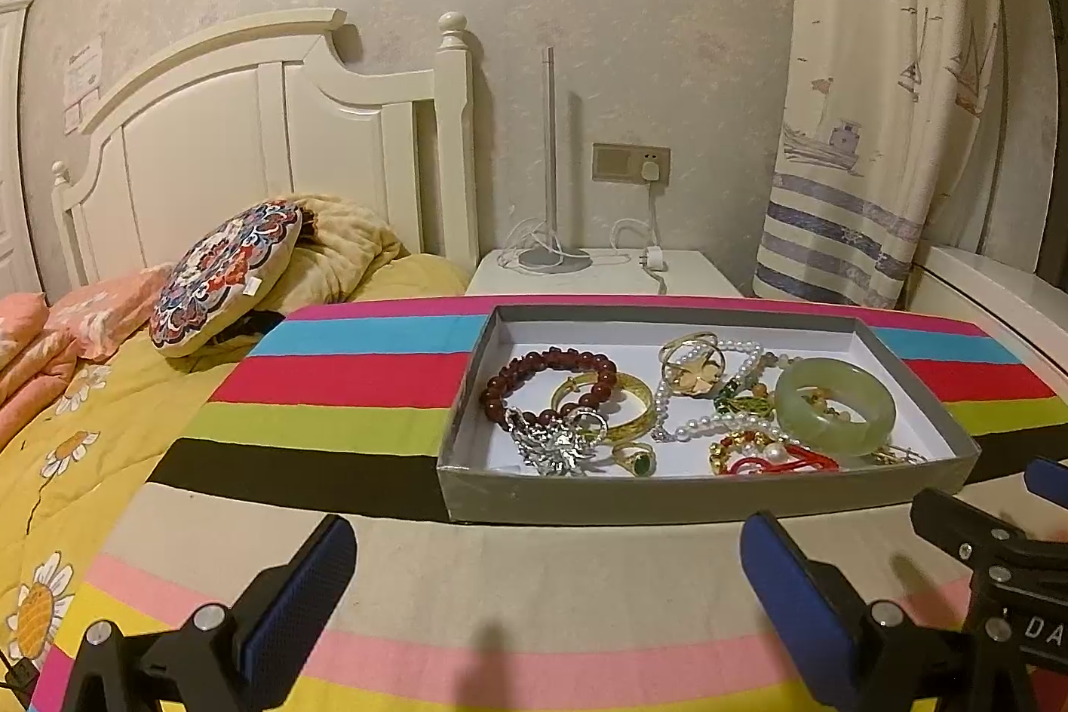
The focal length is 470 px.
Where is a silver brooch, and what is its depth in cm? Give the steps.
Position in the image: (552, 448)
Endpoints: (515, 443), (603, 440)
Apparent size = sqrt((603 - 515)^2 + (443 - 440)^2) = 88 px
Physical size ≈ 4.5 cm
Depth = focal length * physical size / apparent size = 470 * 4.5 / 88 = 24.0 cm
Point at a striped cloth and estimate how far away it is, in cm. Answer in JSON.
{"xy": [498, 685], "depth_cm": 13.7}
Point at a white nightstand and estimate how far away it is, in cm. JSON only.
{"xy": [615, 271], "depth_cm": 89.9}
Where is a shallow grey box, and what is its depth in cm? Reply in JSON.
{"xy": [481, 495], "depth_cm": 19.1}
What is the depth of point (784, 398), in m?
0.234
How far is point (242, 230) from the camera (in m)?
0.678
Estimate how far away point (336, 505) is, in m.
0.209
